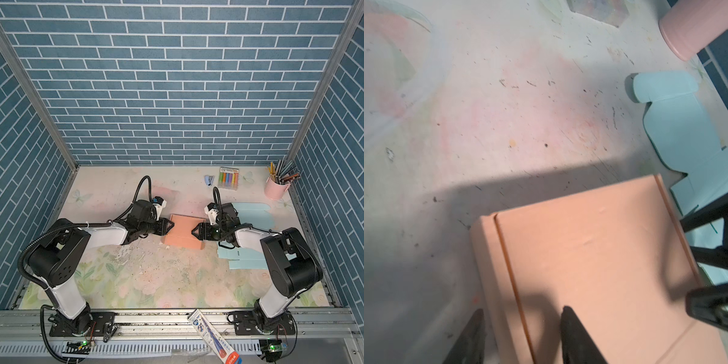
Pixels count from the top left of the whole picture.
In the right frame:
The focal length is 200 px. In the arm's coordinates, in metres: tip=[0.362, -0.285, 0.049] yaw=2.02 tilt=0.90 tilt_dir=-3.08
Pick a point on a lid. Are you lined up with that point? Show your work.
Lid: at (585, 252)
Where the gripper would land, going straight down: (519, 317)
Error right in the image ≈ 0.039 m
Error up in the image ≈ 0.029 m
Image right, in the arm's axes = (cos(yaw), sin(yaw)) = (cos(2.02), sin(2.02)) = (-0.434, 0.901)
Image up, in the arm's axes = (-sin(yaw), cos(yaw)) = (-0.901, -0.434)
Move = error right × image right + error up × image up = 0.039 × (-0.434, 0.901) + 0.029 × (-0.901, -0.434) = (-0.043, 0.023) m
New position = tip + move = (0.362, -0.285) + (-0.043, 0.023) = (0.319, -0.262) m
Length of the move = √((-0.043)² + 0.023²) = 0.049 m
Lined up (within 0.02 m)? 0.049 ≥ 0.02, so no
